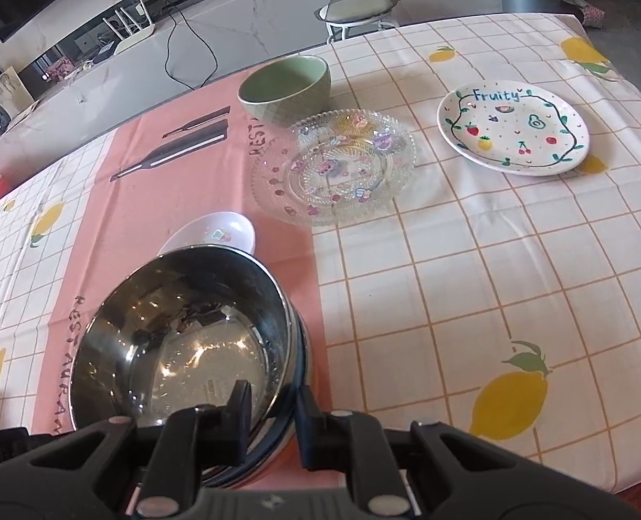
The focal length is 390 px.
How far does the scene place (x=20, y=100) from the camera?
1.459 m

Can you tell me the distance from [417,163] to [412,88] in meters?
0.126

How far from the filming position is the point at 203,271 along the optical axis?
186 millimetres

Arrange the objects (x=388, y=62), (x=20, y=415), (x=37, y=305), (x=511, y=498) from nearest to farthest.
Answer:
(x=511, y=498) < (x=20, y=415) < (x=37, y=305) < (x=388, y=62)

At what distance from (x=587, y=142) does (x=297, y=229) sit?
0.272 metres

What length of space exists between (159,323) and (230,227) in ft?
0.491

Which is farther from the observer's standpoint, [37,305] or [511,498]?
[37,305]

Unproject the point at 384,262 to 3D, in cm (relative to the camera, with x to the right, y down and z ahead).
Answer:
(4.5, 0.2, 28.0)

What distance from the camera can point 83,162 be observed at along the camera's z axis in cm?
54.2

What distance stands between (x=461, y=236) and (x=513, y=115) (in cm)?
16.1

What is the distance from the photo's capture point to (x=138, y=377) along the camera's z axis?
0.600ft

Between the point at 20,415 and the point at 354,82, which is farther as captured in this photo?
the point at 354,82

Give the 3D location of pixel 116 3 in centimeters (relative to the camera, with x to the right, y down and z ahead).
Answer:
(-84.5, -117.7, 129.6)

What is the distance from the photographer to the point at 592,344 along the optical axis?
203mm

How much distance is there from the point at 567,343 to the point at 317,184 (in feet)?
0.779

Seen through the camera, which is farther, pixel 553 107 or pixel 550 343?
pixel 553 107

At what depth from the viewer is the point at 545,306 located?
228 mm

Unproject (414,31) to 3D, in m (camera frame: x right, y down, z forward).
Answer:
(0.142, -0.328, 0.483)

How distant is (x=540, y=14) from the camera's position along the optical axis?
17.92 inches

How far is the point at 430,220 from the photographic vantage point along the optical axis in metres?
0.290

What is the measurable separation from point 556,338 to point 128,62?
169.6cm

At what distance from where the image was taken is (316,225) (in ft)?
1.035

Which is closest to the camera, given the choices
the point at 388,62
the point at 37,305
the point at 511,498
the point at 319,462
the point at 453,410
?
the point at 511,498
